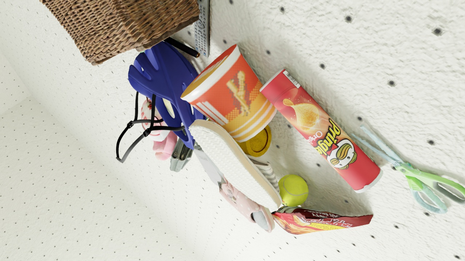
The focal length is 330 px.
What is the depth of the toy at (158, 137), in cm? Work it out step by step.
Edge pixels: (145, 100), (170, 156)
Actual size ≈ 17.4 cm
Size in pixels = √((170 - 145)² + (156 - 100)²) = 61 px
Depth = focal length · actual size / size in pixels = 330 · 17.4 / 61 = 94.1 cm
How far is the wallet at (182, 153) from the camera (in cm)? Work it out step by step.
Edge pixels: (182, 141), (171, 170)
Actual size ≈ 8.9 cm
Size in pixels = √((182 - 171)² + (170 - 141)²) = 31 px
Depth = focal length · actual size / size in pixels = 330 · 8.9 / 31 = 94.7 cm
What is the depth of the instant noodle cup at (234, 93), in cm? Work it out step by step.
Edge pixels: (204, 69), (263, 128)
Actual size ≈ 14.1 cm
Size in pixels = √((263 - 204)² + (128 - 69)²) = 83 px
Depth = focal length · actual size / size in pixels = 330 · 14.1 / 83 = 56.1 cm
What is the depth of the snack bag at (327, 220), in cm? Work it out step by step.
Edge pixels: (271, 213), (369, 223)
Actual size ≈ 19.7 cm
Size in pixels = √((369 - 271)² + (223 - 213)²) = 99 px
Depth = focal length · actual size / size in pixels = 330 · 19.7 / 99 = 65.7 cm
